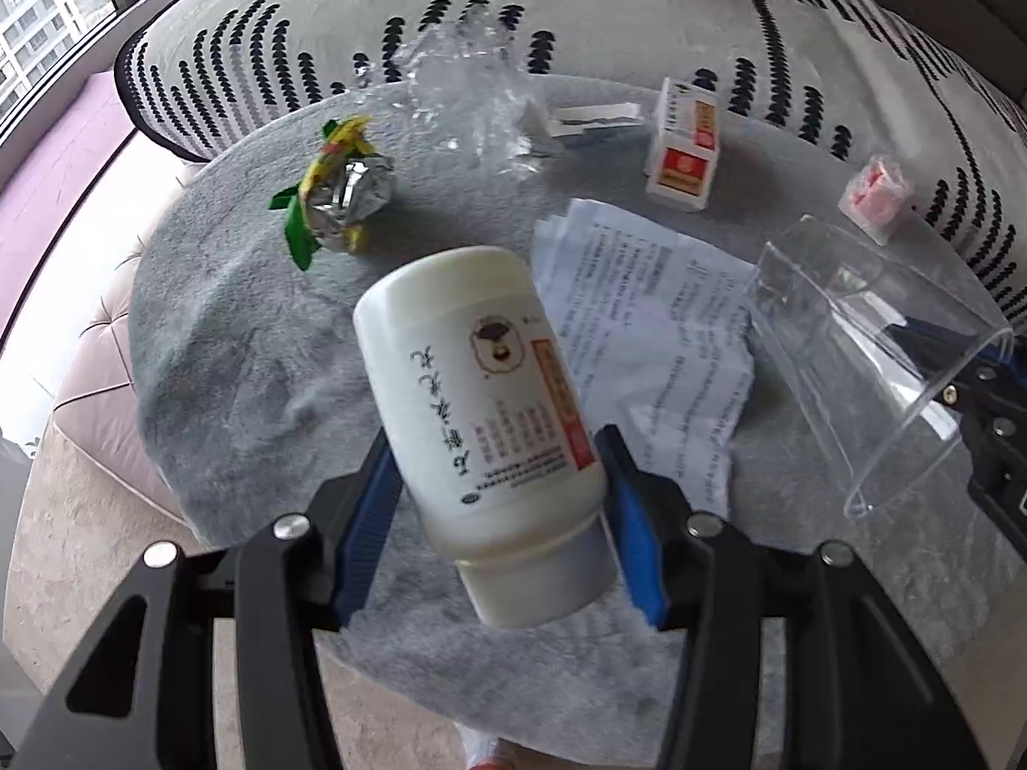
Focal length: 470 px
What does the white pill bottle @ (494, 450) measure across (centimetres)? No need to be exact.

Close to 4 centimetres.

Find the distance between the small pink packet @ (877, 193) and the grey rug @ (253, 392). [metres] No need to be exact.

It's about 0.53 metres.

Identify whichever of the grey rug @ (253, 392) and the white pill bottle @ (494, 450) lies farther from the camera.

That would be the grey rug.

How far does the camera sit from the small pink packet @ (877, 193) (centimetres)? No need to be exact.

Around 31 centimetres.

